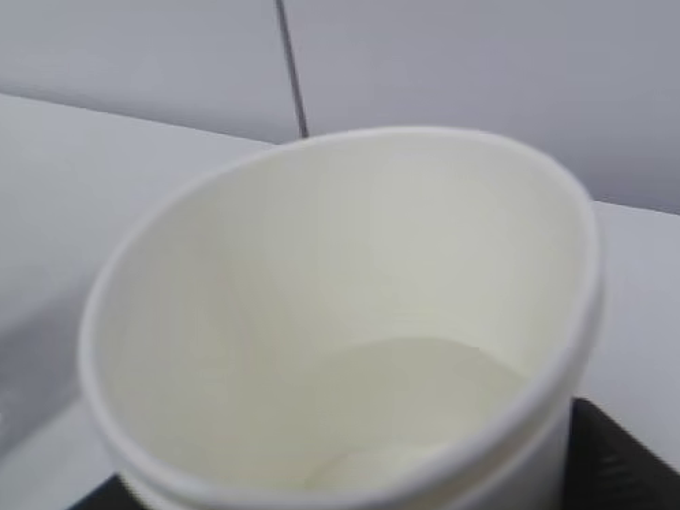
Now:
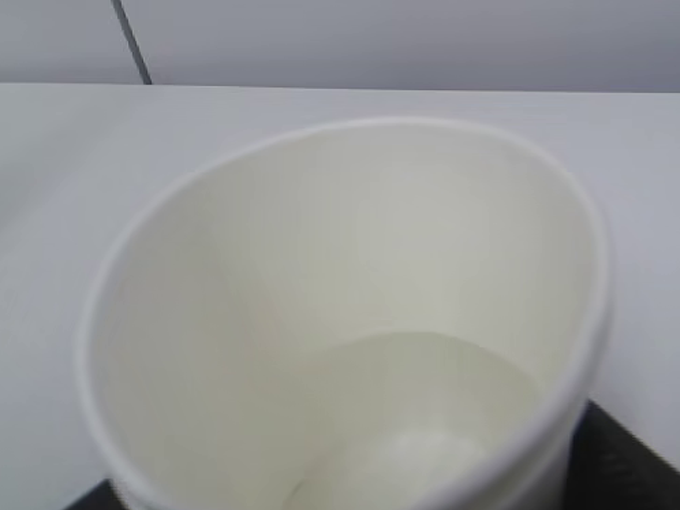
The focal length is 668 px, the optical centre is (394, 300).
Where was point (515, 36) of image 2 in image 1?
[644, 149]
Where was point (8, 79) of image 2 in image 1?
[167, 122]
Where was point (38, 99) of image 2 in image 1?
[197, 150]
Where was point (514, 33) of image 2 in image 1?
[643, 146]
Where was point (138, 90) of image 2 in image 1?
hidden
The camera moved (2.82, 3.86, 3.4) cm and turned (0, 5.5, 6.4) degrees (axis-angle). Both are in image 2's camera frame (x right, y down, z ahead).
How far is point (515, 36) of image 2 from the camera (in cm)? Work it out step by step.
Same point in image 1: (644, 149)
Lens distortion: small
Corrected for the turn = (644, 149) rotated by (0, -5.5, -6.4) degrees = (556, 131)
Parallax in y = 131 − 36 = 95 px
Pixels from centre = 131 − 300 = -169 px
Depth = (focal length × move down − pixels from centre × move ahead) ÷ parallax = (668 × 3.86 − (-169) × 3.4) ÷ 95 = (2578.48 − (-574.6)) ÷ 95 = 3153.08 ÷ 95 = 33.2 cm
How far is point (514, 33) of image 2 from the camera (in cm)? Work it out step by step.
Same point in image 1: (643, 146)
Lens distortion: small
Corrected for the turn = (643, 146) rotated by (0, -5.5, -6.4) degrees = (554, 128)
Parallax in y = 128 − 33 = 95 px
Pixels from centre = 128 − 300 = -172 px
Depth = (focal length × move down − pixels from centre × move ahead) ÷ parallax = (668 × 3.86 − (-172) × 3.4) ÷ 95 = (2578.48 − (-584.8)) ÷ 95 = 3163.28 ÷ 95 = 33.3 cm
